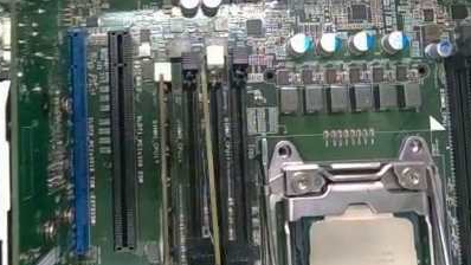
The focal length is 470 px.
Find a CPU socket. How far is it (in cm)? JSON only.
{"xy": [366, 240], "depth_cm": 18.8}
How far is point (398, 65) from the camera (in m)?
0.201
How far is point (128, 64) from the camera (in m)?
0.198
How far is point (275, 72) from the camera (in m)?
0.201
